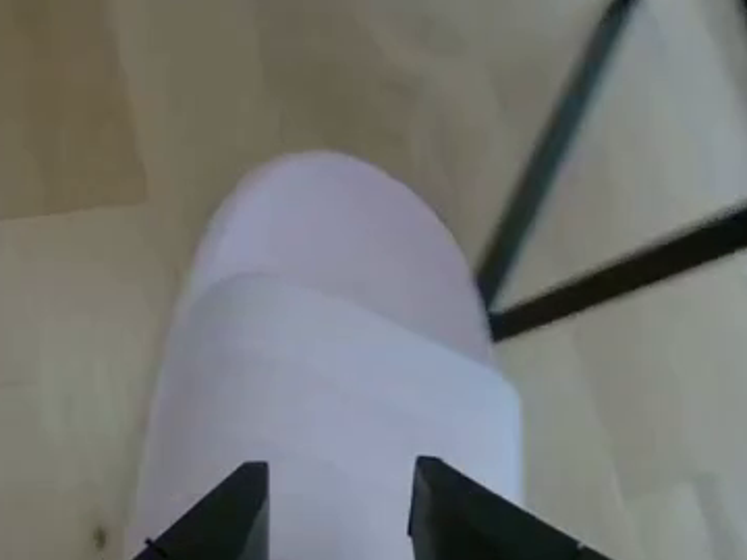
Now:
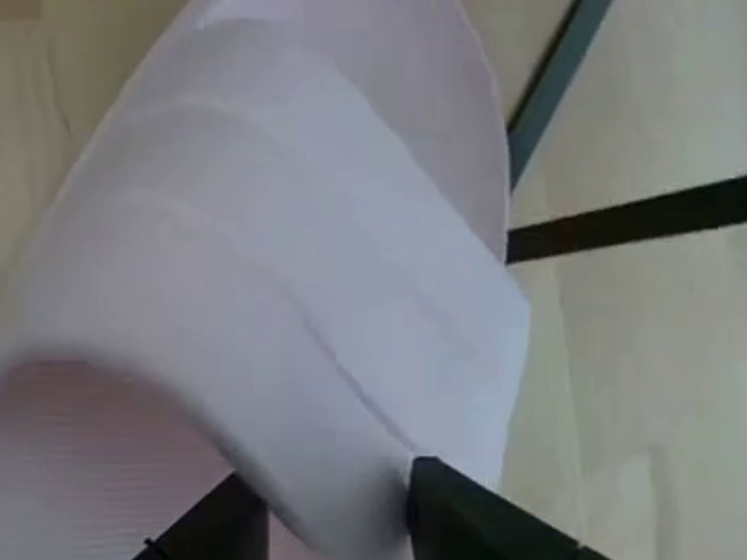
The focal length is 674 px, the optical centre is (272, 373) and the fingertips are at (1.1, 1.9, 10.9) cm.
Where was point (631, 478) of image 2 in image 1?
[679, 507]
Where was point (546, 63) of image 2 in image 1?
[537, 158]
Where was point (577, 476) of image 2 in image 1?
[620, 507]
